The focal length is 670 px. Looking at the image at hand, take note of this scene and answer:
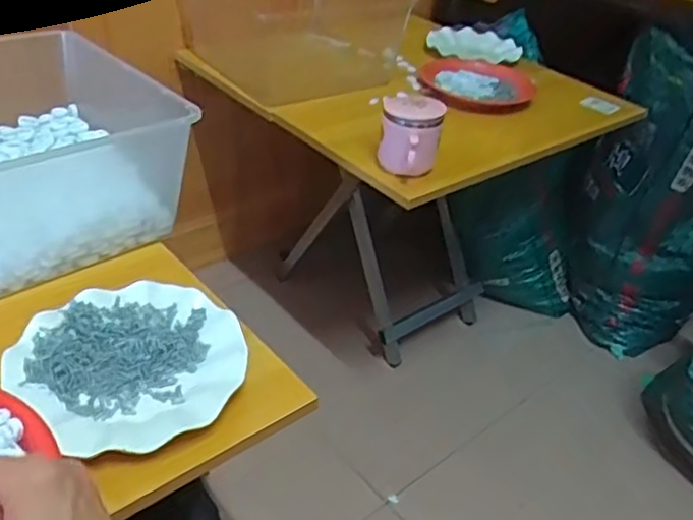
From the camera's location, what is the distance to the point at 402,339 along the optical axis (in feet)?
4.06

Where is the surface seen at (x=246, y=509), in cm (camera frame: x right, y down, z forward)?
(-13.9, 34.9, 93.3)

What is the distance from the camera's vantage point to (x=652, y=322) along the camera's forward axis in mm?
1253

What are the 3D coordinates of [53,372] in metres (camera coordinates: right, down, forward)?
(-0.226, 0.087, 0.517)

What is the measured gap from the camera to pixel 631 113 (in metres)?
1.13

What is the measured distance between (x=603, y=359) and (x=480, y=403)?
9.95 inches

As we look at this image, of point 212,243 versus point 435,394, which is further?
point 212,243

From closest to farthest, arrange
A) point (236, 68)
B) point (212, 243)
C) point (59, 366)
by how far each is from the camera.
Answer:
1. point (59, 366)
2. point (236, 68)
3. point (212, 243)

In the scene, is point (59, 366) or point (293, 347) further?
point (293, 347)

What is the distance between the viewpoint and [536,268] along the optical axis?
1.32 m

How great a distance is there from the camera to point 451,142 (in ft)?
4.91

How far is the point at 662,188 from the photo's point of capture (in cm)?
115.8

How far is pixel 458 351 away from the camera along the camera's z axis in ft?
4.12

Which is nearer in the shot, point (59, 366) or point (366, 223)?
point (59, 366)

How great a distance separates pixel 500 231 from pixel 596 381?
34.0cm

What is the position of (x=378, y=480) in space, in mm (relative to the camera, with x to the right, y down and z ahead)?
(56, 391, 1178)

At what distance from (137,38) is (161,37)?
3.7cm

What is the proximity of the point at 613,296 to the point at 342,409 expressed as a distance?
0.57 meters

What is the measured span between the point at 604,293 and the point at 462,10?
2.174ft

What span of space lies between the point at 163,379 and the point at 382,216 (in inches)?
27.55

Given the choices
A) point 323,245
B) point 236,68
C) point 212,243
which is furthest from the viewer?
point 212,243

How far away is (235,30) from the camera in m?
1.18

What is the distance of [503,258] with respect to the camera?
52.33 inches
